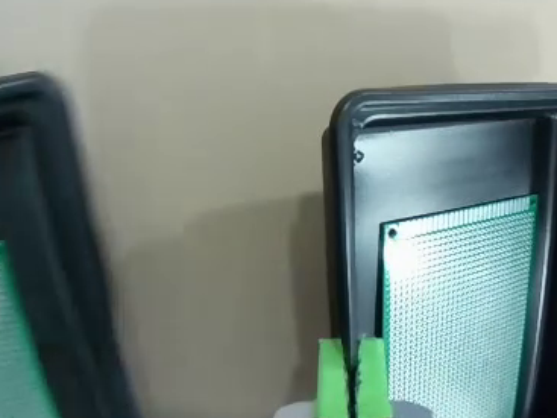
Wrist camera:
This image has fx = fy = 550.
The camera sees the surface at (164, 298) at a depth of 7.5 in.
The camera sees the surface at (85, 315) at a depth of 6.3 in.
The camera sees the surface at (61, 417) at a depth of 7.0 in.
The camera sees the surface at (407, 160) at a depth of 6.3 in.
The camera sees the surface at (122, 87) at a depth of 6.7 in.
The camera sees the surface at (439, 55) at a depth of 8.5 in.
